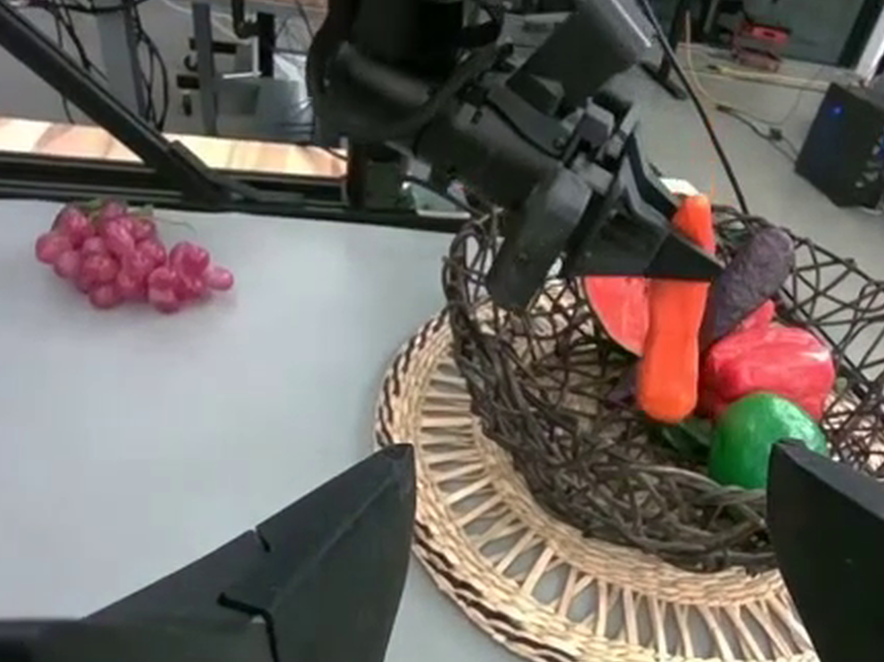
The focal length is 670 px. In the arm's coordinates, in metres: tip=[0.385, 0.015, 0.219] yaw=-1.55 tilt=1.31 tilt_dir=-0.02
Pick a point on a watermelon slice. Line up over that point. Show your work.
Watermelon slice: pixel (613, 310)
Going straight down, the gripper lands: below the image
Error right in the image ≈ 0.066 m
Error up in the image ≈ 0.322 m
Image right, in the arm's axes = (cos(yaw), sin(yaw)) = (cos(-1.55), sin(-1.55)) = (0.021, -1.000)
Image up, in the arm's axes = (-sin(yaw), cos(yaw)) = (1.000, 0.021)
Move = error right × image right + error up × image up = 0.066 × (0.021, -1.000) + 0.322 × (1.000, 0.021) = (0.323, -0.059) m
Goal = tip + move = (0.385, 0.015) + (0.323, -0.059) = (0.708, -0.044) m
Distance to move = √(0.323² + (-0.059)²) = 0.328 m
Lined up before moving (within 0.02 m)? 0.328 ≥ 0.02, so no
